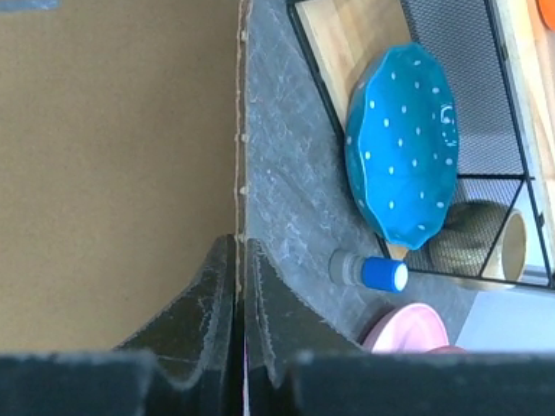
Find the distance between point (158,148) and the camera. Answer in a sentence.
The camera sees point (158,148) at a depth of 0.163 m.
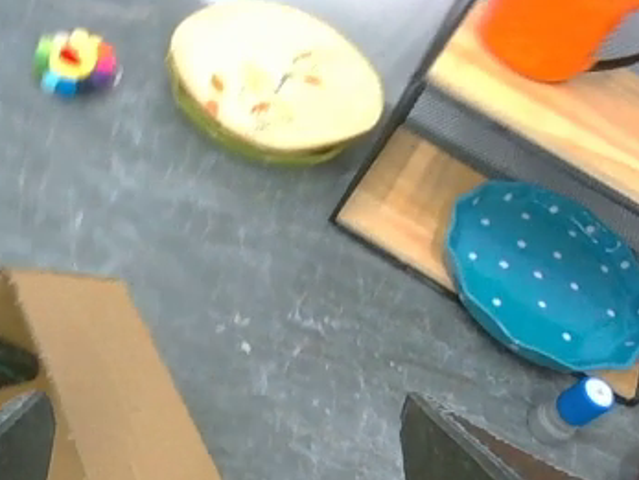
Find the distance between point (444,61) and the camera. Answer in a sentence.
The camera sees point (444,61) at a depth of 0.529 m.
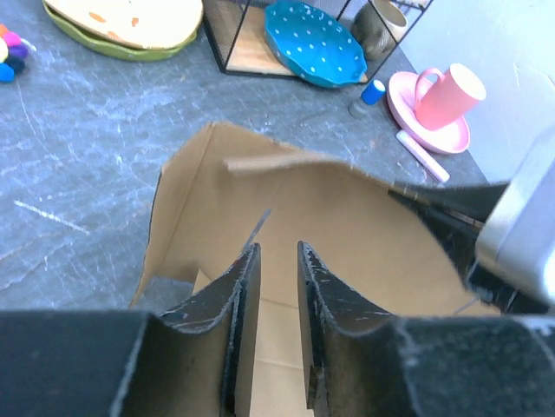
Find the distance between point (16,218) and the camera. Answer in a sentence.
The camera sees point (16,218) at a depth of 0.295 m.
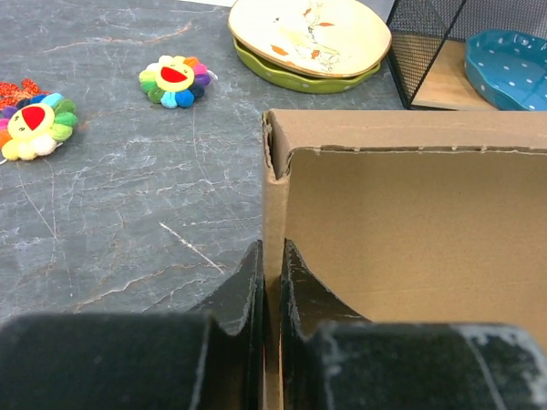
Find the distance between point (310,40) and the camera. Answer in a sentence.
The camera sees point (310,40) at a depth of 0.445 m.
